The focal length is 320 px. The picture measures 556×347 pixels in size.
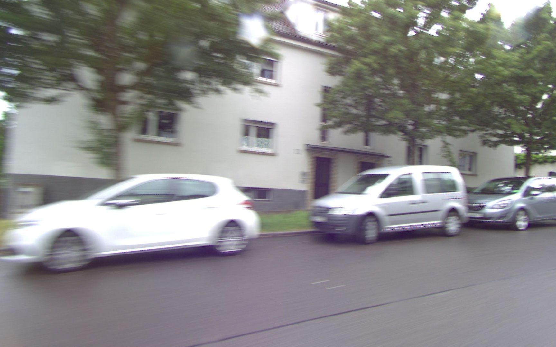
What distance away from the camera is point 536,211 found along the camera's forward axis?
32.1ft

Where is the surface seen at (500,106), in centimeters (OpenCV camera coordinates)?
(1081, -312, 1525)

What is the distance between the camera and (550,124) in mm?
14357

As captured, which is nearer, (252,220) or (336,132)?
(252,220)

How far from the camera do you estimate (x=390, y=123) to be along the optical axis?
11.1 meters

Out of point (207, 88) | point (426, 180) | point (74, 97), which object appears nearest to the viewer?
point (426, 180)

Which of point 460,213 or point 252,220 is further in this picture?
point 460,213

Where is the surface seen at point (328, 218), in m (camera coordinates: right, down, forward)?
(1.15, 1.00, 7.31)

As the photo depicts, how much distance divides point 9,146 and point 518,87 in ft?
61.4

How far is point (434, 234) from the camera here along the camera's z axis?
26.2ft

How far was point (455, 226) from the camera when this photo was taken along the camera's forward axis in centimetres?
831

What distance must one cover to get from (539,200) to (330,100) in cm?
725

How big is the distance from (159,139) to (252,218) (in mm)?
6634

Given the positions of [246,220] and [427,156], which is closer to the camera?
[246,220]

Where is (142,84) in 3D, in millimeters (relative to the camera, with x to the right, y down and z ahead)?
(-3511, -2206, 8192)

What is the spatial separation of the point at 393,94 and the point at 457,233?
15.5 ft

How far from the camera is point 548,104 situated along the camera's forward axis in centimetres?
1431

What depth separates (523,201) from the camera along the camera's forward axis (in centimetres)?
958

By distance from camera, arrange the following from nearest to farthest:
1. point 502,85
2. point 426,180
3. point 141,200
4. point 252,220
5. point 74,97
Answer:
1. point 141,200
2. point 252,220
3. point 426,180
4. point 74,97
5. point 502,85

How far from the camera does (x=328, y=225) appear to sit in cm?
743

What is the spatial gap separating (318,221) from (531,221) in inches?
315

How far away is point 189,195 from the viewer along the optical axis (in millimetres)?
5646

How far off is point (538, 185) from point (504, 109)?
270 inches
